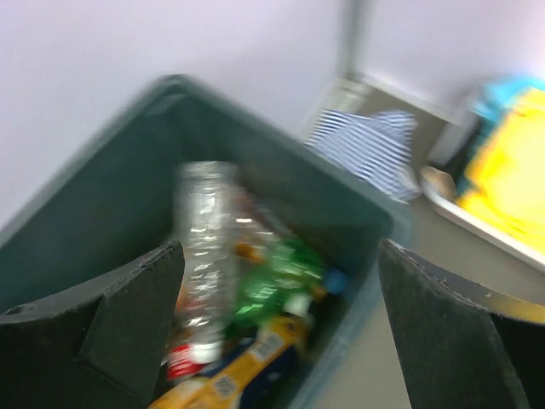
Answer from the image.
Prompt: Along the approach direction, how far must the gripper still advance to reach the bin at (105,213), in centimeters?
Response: about 13.3 cm

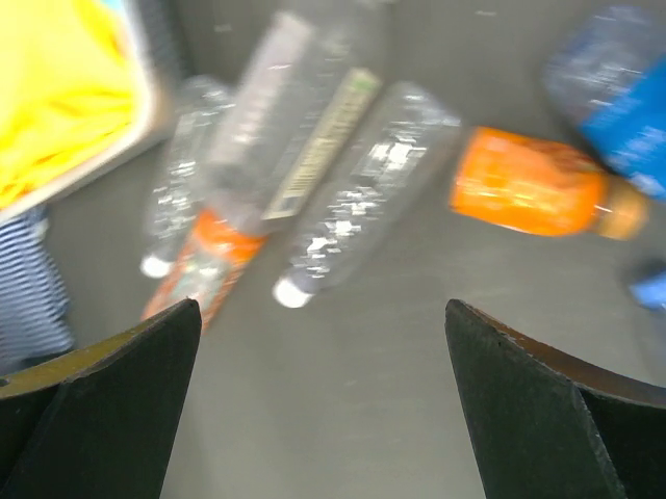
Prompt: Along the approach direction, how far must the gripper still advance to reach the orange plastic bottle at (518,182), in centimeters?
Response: about 12.2 cm

